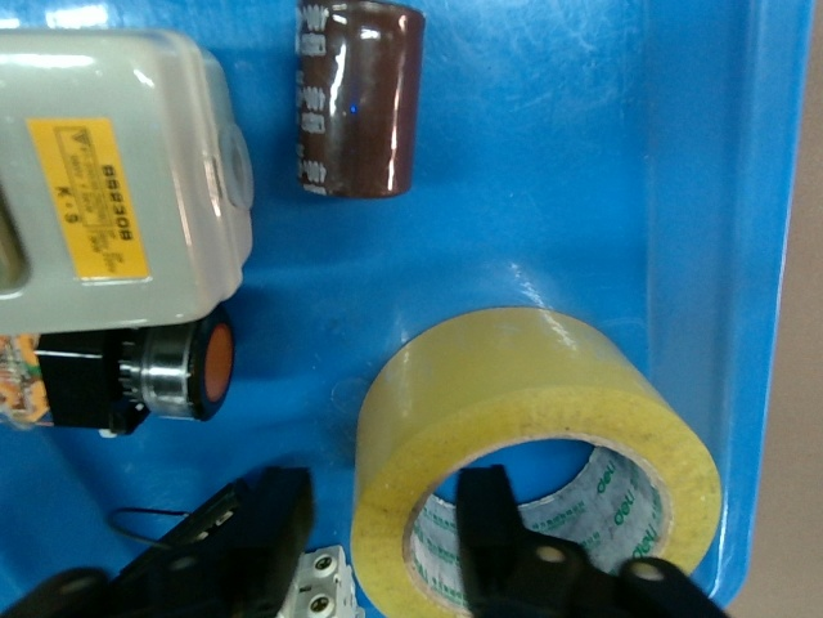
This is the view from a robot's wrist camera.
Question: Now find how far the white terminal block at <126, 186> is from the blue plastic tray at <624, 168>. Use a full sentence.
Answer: The white terminal block at <126, 186> lies at a distance from the blue plastic tray at <624, 168> of about 132 millimeters.

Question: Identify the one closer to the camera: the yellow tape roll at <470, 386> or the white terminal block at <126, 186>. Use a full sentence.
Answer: Weighing the yellow tape roll at <470, 386> against the white terminal block at <126, 186> for camera distance, the nearer is the white terminal block.

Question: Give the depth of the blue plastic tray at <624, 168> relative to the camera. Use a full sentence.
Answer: The depth of the blue plastic tray at <624, 168> is 150 millimeters.

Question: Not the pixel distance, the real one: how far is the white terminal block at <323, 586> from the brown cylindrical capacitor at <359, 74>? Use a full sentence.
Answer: The straight-line distance between the white terminal block at <323, 586> and the brown cylindrical capacitor at <359, 74> is 180 millimeters.

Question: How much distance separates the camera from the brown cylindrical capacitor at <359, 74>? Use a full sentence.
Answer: The brown cylindrical capacitor at <359, 74> lies at roughly 110 millimeters from the camera.

